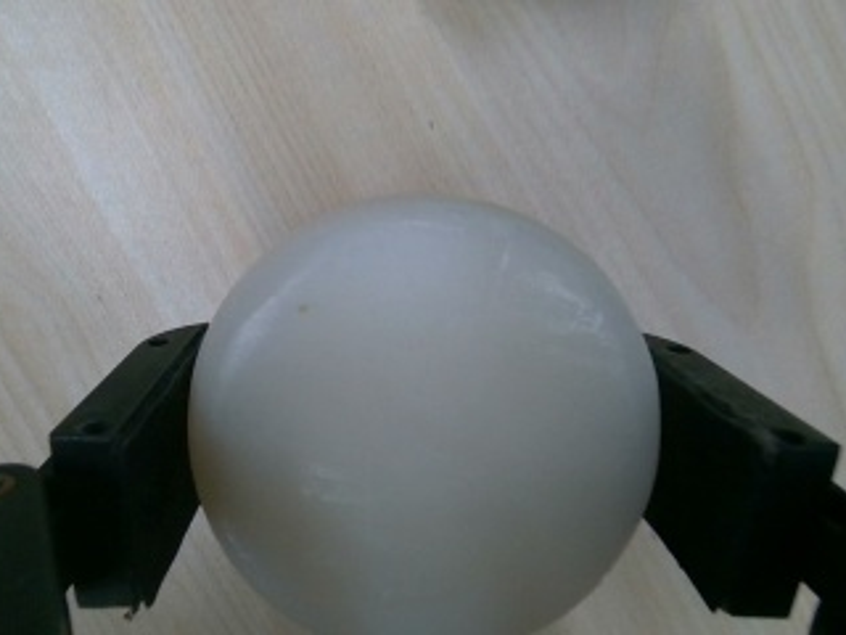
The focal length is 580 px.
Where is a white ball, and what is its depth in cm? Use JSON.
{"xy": [424, 427], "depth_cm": 7.1}
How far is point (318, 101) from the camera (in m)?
0.140
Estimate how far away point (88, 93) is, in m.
0.140
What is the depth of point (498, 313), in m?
0.070
